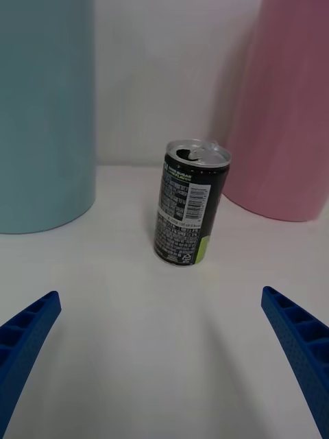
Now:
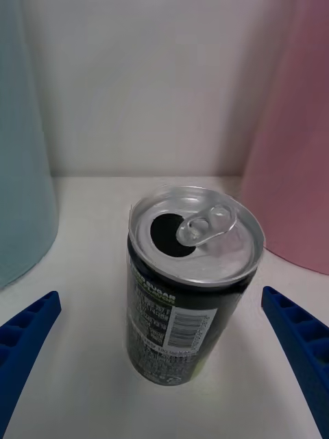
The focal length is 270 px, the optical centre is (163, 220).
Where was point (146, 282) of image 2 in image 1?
[176, 172]
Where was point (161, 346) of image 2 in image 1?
[181, 220]
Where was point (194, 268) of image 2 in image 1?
[199, 163]
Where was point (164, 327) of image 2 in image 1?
[184, 202]
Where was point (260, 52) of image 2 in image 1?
[229, 79]
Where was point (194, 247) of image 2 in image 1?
[197, 159]
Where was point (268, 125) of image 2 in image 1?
[236, 122]
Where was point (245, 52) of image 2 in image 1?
[219, 79]
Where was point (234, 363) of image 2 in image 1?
[222, 258]
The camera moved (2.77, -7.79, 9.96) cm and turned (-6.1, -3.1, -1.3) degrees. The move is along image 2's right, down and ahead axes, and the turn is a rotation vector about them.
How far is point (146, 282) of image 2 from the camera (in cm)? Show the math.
In image 1: (176, 172)
Lens distortion: small
With the camera's turn undone = (176, 172) rotated by (6.1, 3.1, 1.3) degrees = (193, 142)
Shift in y = 142 - 282 = -140 px
Pixels from centre = 142 - 220 = -78 px
Depth = (focal length * move down - pixels from centre * move ahead) / shift = (270 * (-7.79) - (-78) * 9.96) / (-140) = (-2103.3 - (-776.88)) / (-140) = -1326.42 / (-140) = 9.5 cm
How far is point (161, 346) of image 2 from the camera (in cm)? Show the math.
In image 1: (181, 220)
Lens distortion: small
With the camera's turn undone = (181, 220) rotated by (6.1, 3.1, 1.3) degrees = (196, 192)
Shift in y = 192 - 346 = -154 px
Pixels from centre = 192 - 220 = -28 px
Depth = (focal length * move down - pixels from centre * move ahead) / shift = (270 * (-7.79) - (-28) * 9.96) / (-154) = (-2103.3 - (-278.88)) / (-154) = -1824.42 / (-154) = 11.8 cm
